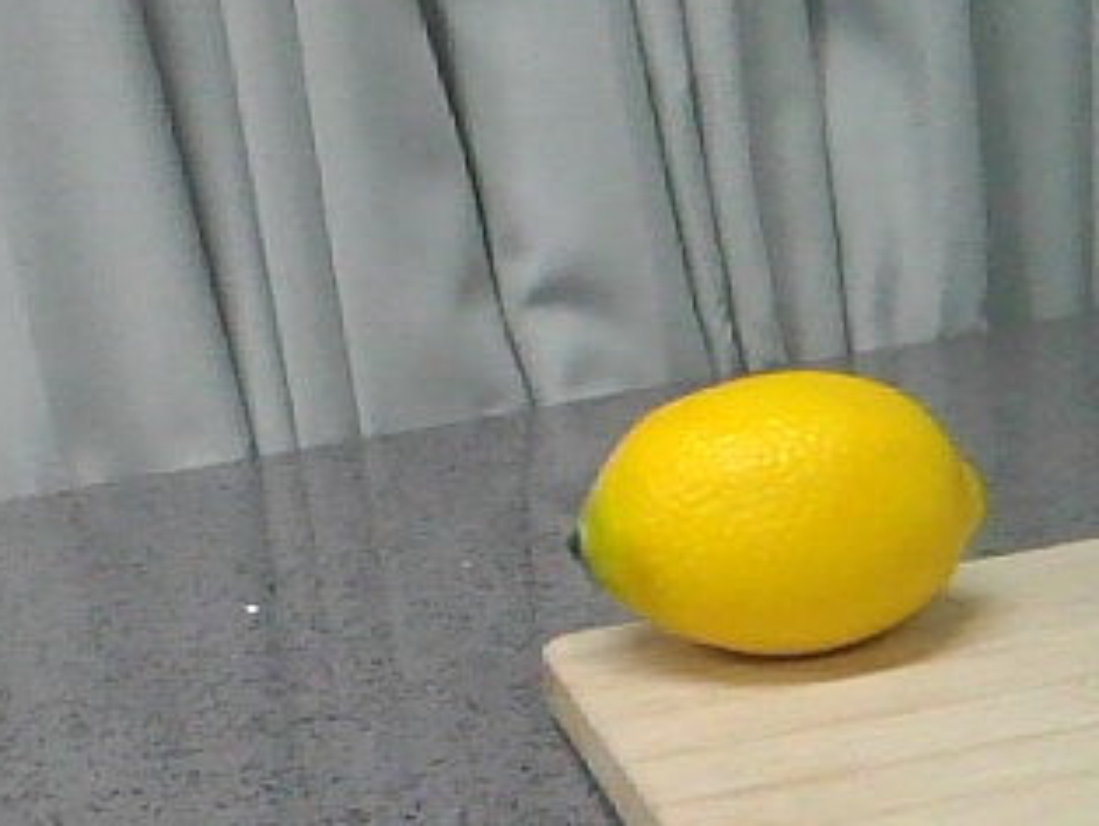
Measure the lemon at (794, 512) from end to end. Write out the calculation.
Real size ≈ 8.8 cm
Edge pixels: (586, 512), (981, 512)
Apparent size = 981 − 586 = 395 px
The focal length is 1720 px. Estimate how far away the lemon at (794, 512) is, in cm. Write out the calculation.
Distance = focal length × real size ÷ apparent size = 1720 × 8.8 ÷ 395 = 38.3 cm
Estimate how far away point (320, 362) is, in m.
0.741
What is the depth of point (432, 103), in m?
0.725
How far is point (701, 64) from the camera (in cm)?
71.1
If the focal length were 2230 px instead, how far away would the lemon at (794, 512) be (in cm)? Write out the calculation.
Distance = focal length × real size ÷ apparent size = 2230 × 8.8 ÷ 395 = 49.7 cm
